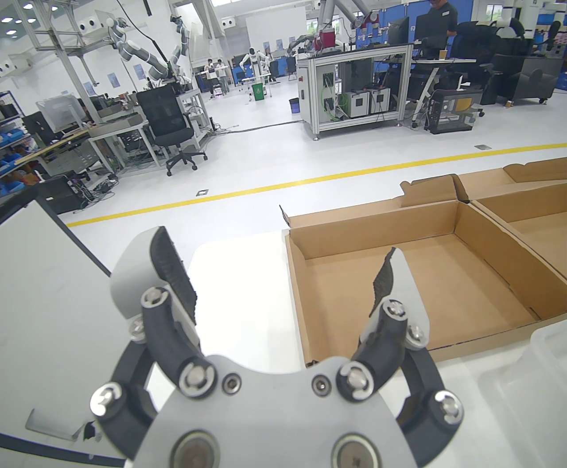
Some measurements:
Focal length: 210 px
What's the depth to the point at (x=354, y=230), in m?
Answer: 0.38 metres
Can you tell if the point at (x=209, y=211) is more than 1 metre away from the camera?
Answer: Yes
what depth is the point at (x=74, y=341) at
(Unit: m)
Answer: 0.40 metres
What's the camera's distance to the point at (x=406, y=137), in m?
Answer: 2.49 metres
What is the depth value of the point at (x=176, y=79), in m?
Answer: 3.16 metres
